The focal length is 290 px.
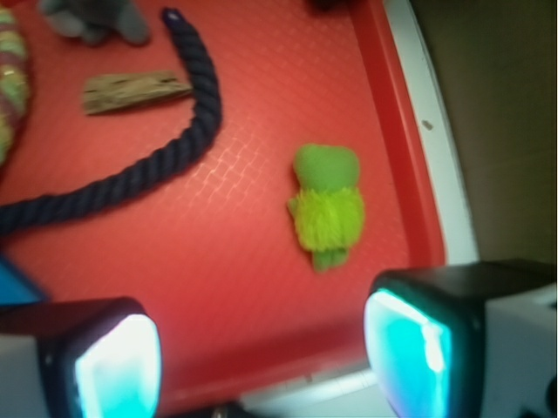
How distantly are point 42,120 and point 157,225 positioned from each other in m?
0.09

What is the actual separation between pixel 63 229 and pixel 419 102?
0.24 meters

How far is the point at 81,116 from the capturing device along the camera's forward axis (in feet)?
0.53

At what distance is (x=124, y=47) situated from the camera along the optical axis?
0.548ft

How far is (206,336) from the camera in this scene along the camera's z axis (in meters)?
0.17

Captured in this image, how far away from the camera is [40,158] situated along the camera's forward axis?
0.16 m

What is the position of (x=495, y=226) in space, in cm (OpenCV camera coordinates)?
(15.3, 0.9, 18.0)

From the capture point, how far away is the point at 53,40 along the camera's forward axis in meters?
0.16

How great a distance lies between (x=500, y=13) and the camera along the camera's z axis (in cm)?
14.2

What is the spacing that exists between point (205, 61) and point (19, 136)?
118 mm

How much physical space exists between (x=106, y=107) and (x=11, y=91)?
0.176 ft

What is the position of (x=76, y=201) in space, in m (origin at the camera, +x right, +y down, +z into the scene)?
(-0.102, -0.006, 0.151)

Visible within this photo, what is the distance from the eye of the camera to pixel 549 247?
14.7 centimetres

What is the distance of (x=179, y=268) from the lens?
16.6 cm

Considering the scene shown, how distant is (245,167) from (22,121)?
0.442 ft

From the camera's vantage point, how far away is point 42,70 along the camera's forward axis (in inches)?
6.28

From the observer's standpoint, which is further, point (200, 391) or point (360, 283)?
point (360, 283)

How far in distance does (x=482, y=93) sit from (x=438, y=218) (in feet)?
0.27

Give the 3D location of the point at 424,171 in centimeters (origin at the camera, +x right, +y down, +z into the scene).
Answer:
(9.9, -2.6, 17.6)
